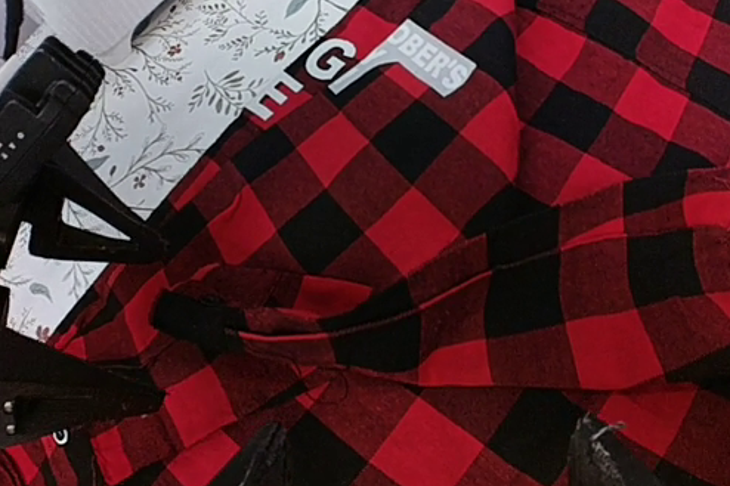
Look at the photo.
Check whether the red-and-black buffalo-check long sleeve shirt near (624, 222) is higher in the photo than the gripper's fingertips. Yes
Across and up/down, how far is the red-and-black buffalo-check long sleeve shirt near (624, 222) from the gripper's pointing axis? 10.1 cm to the right, then 3.2 cm down
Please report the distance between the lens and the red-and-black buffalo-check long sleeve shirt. About 24.1 cm
